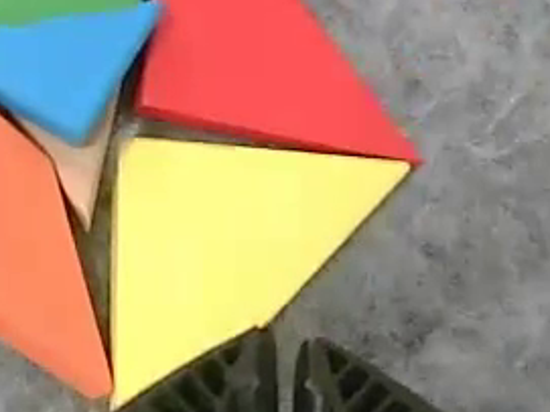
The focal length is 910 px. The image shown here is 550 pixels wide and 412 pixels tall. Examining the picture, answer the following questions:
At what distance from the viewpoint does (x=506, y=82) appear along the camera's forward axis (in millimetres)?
229

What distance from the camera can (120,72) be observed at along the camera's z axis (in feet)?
0.612

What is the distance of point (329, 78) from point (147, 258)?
0.059 metres

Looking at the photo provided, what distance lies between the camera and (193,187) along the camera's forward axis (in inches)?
7.72

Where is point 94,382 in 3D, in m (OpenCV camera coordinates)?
(-0.034, 0.033, 0.177)

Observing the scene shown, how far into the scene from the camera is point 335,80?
208 mm

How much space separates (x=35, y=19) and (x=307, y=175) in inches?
2.54

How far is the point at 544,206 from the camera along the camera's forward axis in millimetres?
225

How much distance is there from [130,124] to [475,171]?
0.083 m

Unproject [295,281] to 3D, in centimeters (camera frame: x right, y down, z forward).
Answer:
(0.4, 1.6, 19.8)

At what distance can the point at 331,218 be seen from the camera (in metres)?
0.204

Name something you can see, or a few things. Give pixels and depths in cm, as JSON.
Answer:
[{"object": "red triangle", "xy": [242, 25], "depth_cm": 20.3}, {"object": "light blue triangle", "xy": [51, 65], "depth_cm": 18.2}, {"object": "small wood-coloured triangle", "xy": [84, 169], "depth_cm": 18.9}, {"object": "yellow triangle", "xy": [214, 238], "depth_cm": 19.5}]

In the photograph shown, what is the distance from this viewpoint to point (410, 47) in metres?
0.222

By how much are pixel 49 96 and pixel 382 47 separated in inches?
3.20

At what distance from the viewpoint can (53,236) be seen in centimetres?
17.8
